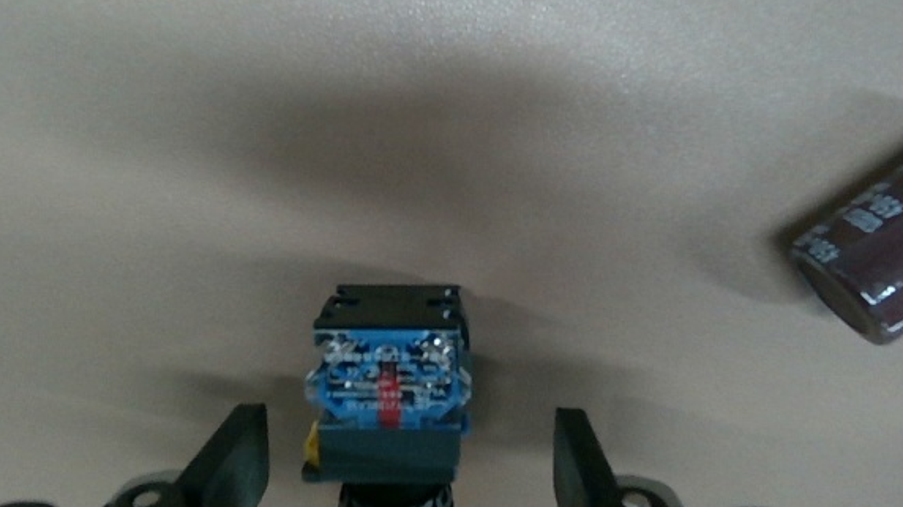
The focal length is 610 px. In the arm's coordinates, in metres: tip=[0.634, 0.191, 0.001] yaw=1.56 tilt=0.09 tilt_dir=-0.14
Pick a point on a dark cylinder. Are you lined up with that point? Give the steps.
Dark cylinder: pixel (878, 261)
Spot straight below the gripper: (415, 431)
Error right in the picture ~ 0.104 m
Error up in the picture ~ 0.053 m
Picture right, in the arm's axes = (cos(yaw), sin(yaw)) = (cos(1.56), sin(1.56)) = (0.011, 1.000)
Picture up, in the arm's axes = (-sin(yaw), cos(yaw)) = (-1.000, 0.011)
Move = error right * picture right + error up * picture up = 0.104 * (0.011, 1.000) + 0.053 * (-1.000, 0.011) = (-0.052, 0.105) m
New position = tip + move = (0.634, 0.191) + (-0.052, 0.105) = (0.582, 0.296) m
Distance to move = sqrt((-0.052)**2 + 0.105**2) = 0.117 m
Lined up (within 0.02 m)? 0.117 >= 0.02, so no
